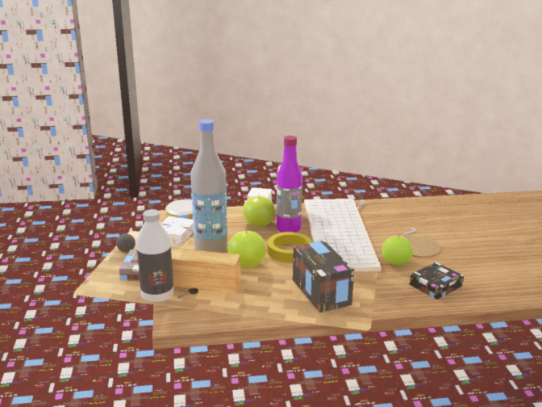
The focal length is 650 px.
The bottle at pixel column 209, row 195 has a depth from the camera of 1.39 metres.
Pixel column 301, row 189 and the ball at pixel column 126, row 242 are 0.42 metres apart.
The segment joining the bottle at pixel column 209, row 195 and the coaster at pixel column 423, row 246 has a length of 0.51 metres.
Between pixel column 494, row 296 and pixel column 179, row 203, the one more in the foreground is pixel column 494, row 296.
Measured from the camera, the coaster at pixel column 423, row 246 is 1.49 metres away.
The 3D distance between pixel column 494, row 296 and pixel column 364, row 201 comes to 0.49 metres.
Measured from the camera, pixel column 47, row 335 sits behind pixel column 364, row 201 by 0.59 metres.
